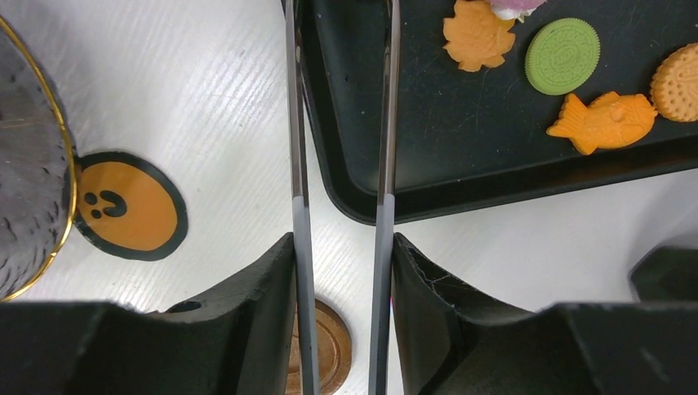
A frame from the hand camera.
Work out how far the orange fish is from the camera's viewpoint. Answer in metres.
Approx. 0.226 m
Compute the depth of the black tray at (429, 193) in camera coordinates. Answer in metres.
Approx. 0.249 m
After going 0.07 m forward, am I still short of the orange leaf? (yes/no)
Yes
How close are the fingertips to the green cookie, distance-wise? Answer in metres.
Approx. 0.186 m
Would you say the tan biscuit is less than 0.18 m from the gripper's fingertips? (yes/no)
No
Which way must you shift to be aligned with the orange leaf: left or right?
Right
